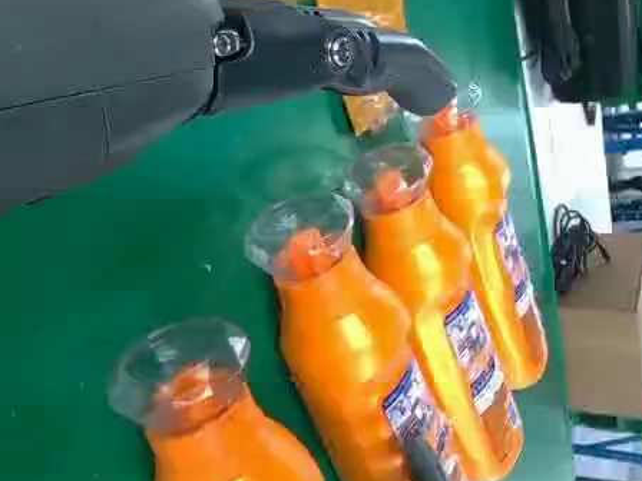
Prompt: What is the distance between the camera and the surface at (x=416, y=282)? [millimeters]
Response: 402 millimeters

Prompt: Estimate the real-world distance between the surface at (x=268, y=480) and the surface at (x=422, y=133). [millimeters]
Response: 315 millimeters

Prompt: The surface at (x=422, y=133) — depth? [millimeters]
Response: 493 millimeters

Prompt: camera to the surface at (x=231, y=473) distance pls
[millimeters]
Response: 256 millimeters

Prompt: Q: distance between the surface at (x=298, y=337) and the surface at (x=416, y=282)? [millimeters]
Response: 101 millimeters

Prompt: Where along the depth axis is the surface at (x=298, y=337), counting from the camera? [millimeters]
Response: 338 millimeters

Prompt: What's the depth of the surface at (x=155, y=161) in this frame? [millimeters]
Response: 279 millimeters

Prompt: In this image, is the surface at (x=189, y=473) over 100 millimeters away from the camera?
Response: yep

